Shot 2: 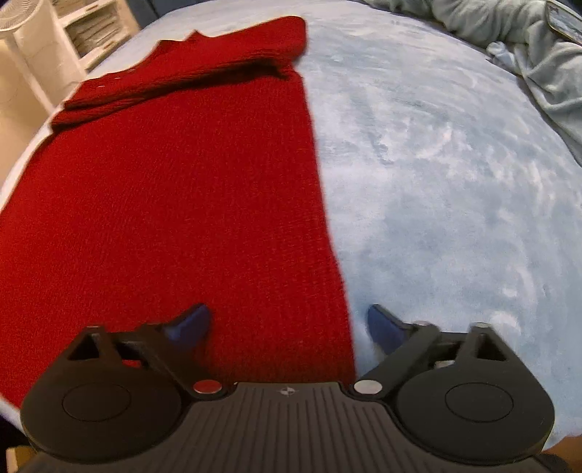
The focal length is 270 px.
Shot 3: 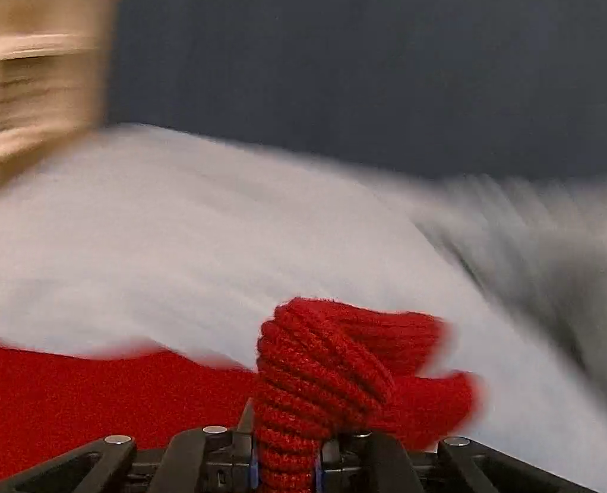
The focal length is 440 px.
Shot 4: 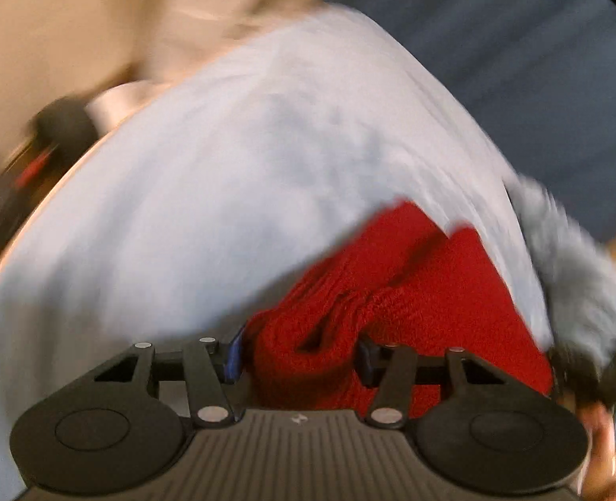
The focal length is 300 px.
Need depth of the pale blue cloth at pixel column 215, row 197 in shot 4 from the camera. Its depth is about 20.5 cm.
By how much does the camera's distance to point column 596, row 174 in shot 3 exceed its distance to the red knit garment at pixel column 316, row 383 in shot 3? Point column 596, row 174 in shot 3 is farther by 104.2 cm.
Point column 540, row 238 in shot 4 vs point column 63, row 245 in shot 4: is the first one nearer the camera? nope
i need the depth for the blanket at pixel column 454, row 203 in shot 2 Close to 17.1 cm.
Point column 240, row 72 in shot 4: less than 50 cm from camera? yep
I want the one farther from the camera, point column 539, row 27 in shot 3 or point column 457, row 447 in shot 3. It's point column 539, row 27 in shot 3.
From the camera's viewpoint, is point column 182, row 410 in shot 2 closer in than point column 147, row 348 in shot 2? yep
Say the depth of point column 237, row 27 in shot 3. 106.1 cm.
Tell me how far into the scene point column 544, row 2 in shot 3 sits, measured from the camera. The depth is 95.8 cm.
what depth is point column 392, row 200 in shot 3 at Depth: 106.5 cm.
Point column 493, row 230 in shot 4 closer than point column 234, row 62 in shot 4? nope
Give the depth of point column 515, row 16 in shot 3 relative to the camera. 99.2 cm or so.
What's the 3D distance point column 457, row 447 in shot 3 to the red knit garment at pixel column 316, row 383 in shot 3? Somewhere around 3.7 cm.
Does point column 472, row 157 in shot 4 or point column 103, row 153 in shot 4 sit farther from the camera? Point column 472, row 157 in shot 4 sits farther back.
